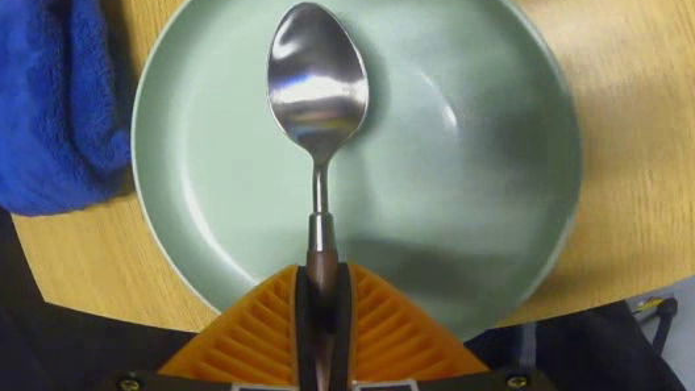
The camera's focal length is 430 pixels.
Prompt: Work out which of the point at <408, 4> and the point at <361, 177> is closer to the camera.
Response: The point at <408, 4>

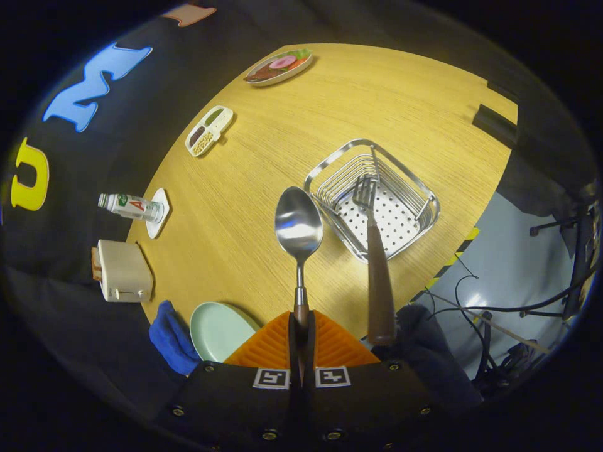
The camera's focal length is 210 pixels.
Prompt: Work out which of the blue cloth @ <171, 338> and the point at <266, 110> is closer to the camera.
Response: The blue cloth @ <171, 338>

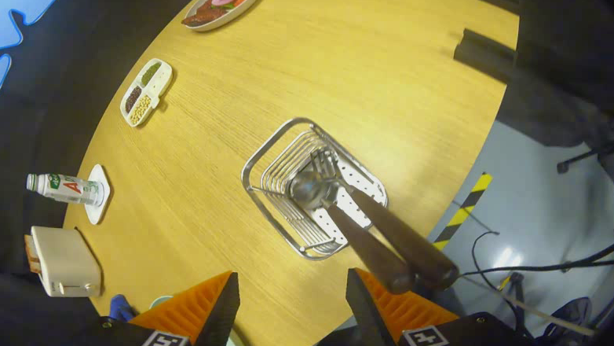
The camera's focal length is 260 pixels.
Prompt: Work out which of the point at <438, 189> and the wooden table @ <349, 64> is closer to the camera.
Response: The point at <438, 189>

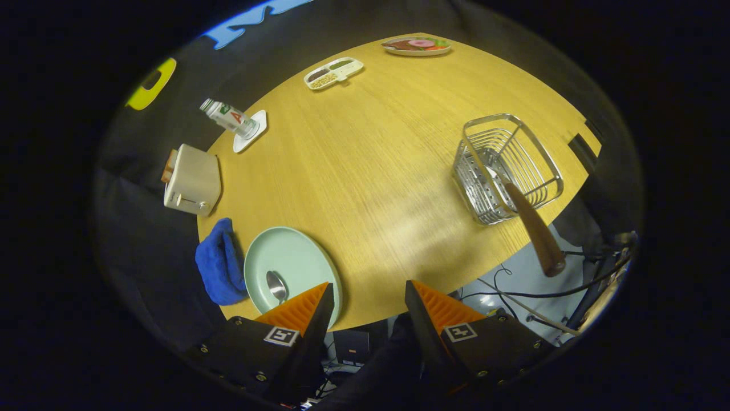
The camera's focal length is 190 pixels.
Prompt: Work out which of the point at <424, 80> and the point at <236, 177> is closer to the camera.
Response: The point at <424, 80>

